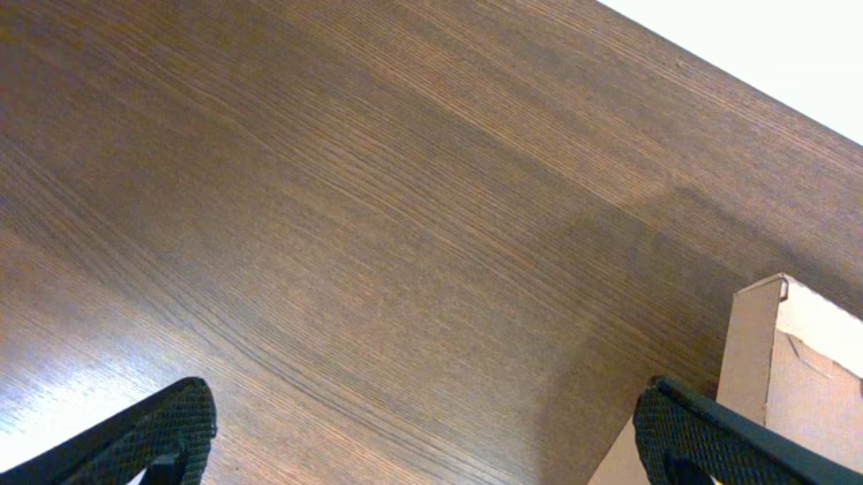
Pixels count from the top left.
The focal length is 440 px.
Figure out the distance from the fingertips to the box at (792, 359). In cm, please.
=> It's 35.0 centimeters.
